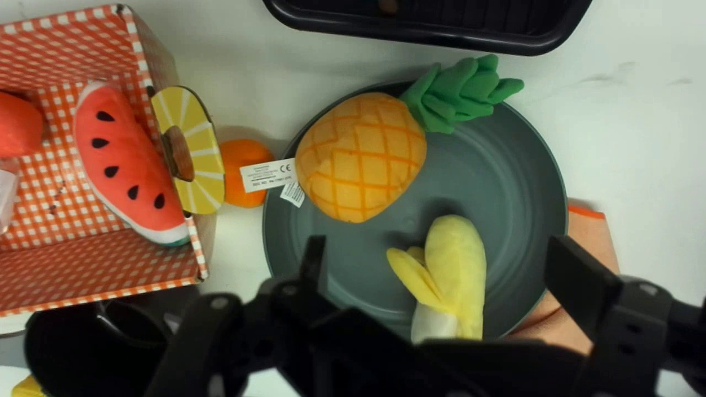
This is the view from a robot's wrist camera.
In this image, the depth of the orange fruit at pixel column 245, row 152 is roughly 31.6 cm.
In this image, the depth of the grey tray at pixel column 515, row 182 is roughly 34.7 cm.
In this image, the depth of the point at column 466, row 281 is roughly 31.8 cm.
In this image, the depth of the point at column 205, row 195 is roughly 25.0 cm.
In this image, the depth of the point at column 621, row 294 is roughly 11.4 cm.
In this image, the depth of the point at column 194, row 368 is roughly 8.6 cm.
